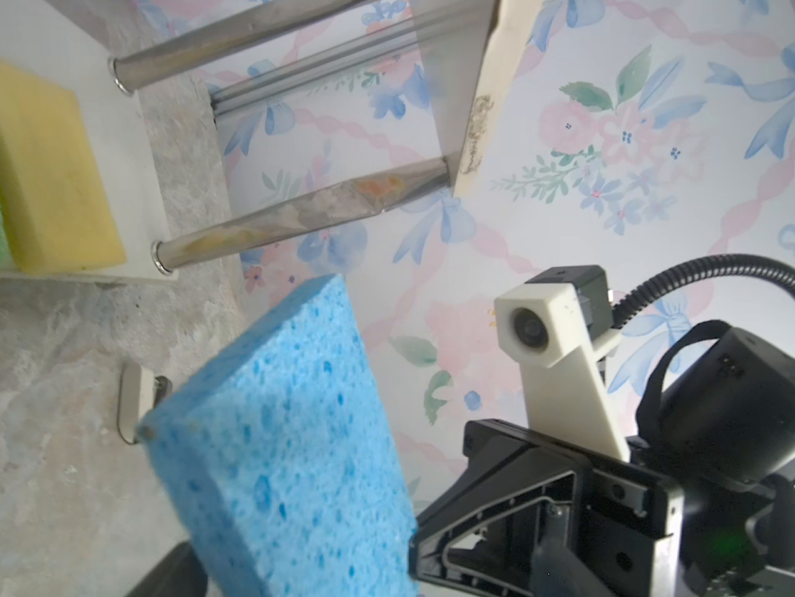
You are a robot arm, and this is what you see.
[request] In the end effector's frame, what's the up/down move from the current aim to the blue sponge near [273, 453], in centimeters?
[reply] 2.0 cm up.
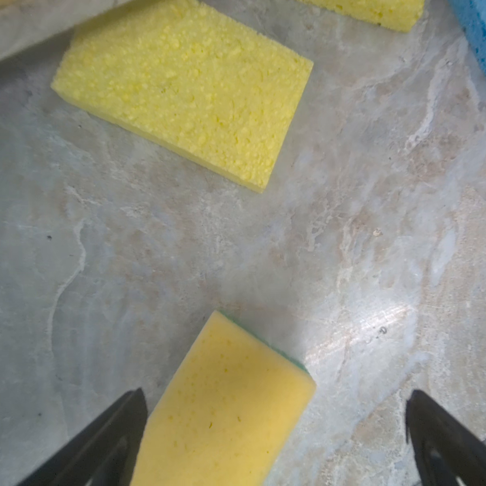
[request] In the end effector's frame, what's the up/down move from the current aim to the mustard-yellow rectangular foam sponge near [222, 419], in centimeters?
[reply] 5.4 cm down.
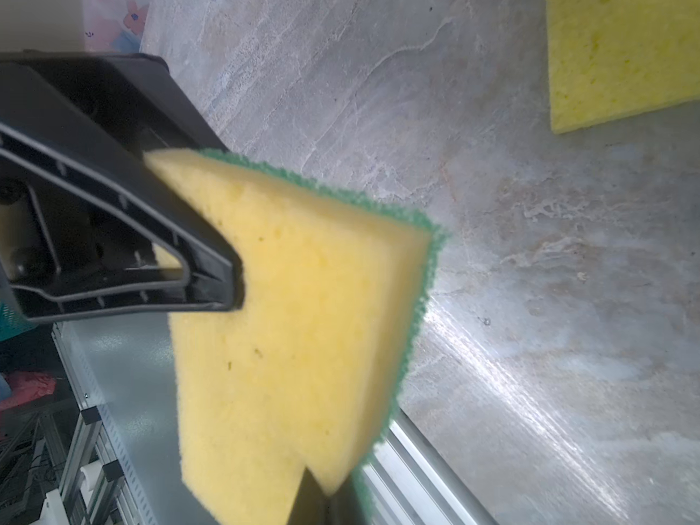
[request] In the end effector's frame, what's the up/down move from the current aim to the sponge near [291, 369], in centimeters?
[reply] 3.3 cm up.
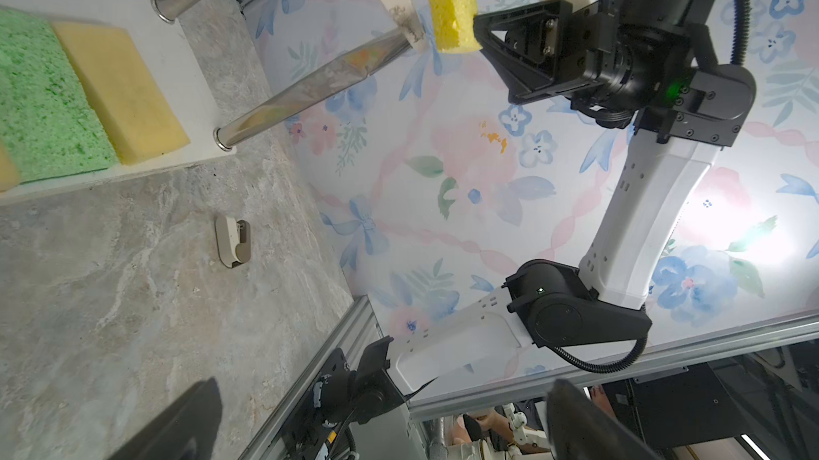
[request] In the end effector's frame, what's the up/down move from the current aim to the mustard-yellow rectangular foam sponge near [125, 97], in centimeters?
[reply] 2.8 cm up.
